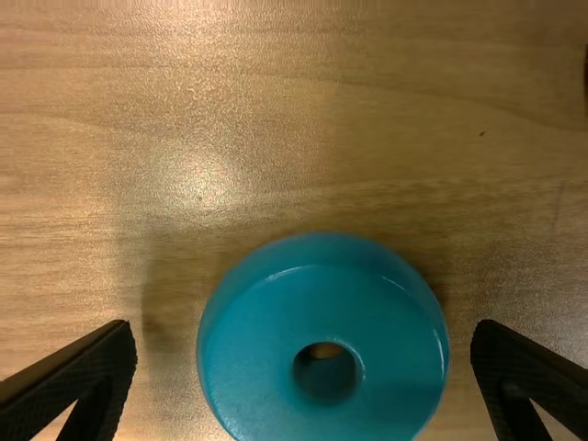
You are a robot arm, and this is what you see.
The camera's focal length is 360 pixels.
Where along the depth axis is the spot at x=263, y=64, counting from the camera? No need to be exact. 9 centimetres
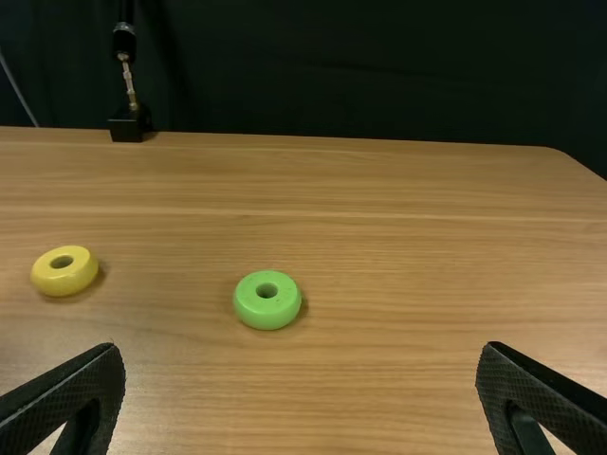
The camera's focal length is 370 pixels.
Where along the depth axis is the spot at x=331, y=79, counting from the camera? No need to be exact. 62 centimetres
